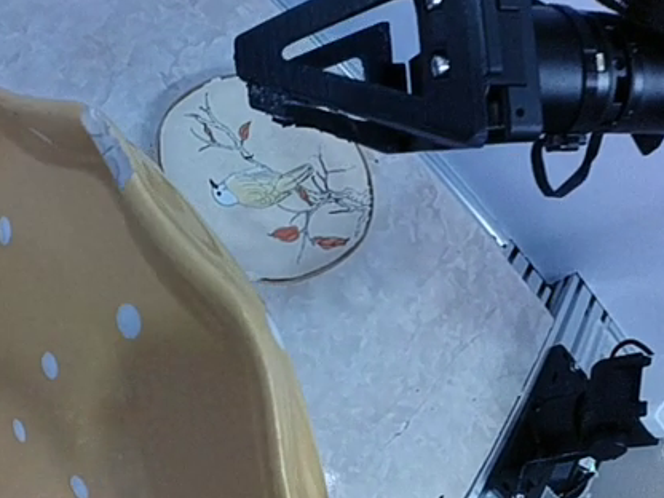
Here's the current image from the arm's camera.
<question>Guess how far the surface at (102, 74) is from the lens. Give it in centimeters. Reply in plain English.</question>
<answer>The camera is separated from the surface at (102, 74) by 45.0 cm.</answer>
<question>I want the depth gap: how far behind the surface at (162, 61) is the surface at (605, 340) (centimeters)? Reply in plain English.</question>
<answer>How much farther the surface at (605, 340) is than the surface at (162, 61) from the camera: 18.4 cm.</answer>
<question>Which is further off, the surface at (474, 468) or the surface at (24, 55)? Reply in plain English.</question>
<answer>When the surface at (474, 468) and the surface at (24, 55) are compared by camera distance, the farther is the surface at (474, 468).</answer>
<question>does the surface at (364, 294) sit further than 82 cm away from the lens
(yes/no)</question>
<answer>no</answer>
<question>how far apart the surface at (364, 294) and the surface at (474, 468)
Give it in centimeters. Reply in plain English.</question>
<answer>Measured point to point, the surface at (364, 294) and the surface at (474, 468) are 20.0 cm apart.</answer>
